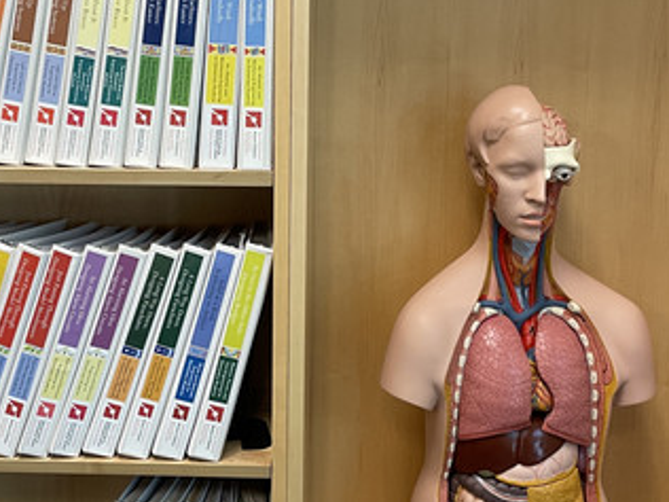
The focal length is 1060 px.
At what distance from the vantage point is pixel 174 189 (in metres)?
1.60

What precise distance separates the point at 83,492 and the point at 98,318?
479 millimetres

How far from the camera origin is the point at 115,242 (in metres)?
1.44

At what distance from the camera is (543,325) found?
4.78ft

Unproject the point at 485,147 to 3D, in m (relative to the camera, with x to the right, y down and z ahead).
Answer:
(0.20, -0.14, 1.42)

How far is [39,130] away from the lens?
52.4 inches

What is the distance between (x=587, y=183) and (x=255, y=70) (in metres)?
0.59

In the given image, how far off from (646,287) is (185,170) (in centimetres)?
77

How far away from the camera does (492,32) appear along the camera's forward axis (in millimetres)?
1585

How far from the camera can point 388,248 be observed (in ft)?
5.42

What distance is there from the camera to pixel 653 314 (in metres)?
1.67

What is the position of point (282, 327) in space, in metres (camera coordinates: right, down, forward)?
(-0.07, 0.10, 1.34)

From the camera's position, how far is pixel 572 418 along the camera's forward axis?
57.1 inches

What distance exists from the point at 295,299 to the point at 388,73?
1.45 feet

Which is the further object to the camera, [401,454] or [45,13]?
[401,454]

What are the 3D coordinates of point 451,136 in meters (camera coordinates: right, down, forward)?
(0.18, -0.17, 1.62)

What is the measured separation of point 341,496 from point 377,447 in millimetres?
101

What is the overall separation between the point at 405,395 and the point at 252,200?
15.1 inches

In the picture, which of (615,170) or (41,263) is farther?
(615,170)

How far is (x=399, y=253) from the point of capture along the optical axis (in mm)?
1655

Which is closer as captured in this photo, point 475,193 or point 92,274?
point 92,274
